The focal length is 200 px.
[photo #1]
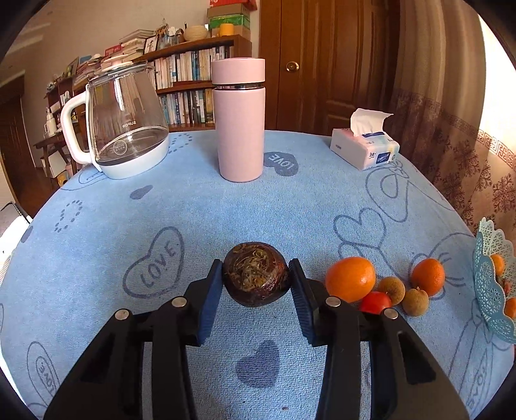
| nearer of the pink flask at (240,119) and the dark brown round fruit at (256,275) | the dark brown round fruit |
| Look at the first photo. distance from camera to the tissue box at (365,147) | 284 mm |
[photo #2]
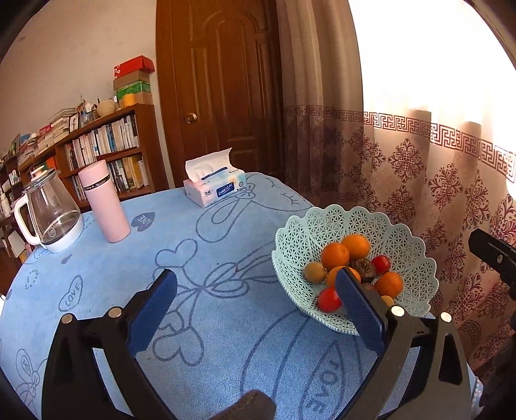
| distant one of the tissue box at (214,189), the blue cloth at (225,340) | the tissue box |
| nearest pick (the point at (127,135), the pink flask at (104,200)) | the pink flask at (104,200) |
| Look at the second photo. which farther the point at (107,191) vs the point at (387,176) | the point at (387,176) |
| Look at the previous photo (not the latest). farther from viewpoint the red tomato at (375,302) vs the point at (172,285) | the point at (172,285) |
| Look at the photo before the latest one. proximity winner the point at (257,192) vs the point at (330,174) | the point at (257,192) |
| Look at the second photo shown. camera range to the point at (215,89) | 1065 mm |
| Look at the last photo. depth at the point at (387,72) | 414 mm |
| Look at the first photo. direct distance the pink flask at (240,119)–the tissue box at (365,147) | 213 mm |
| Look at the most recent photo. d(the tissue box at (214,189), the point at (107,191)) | 230 mm |
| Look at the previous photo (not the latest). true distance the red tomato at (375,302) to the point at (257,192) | 182 mm |
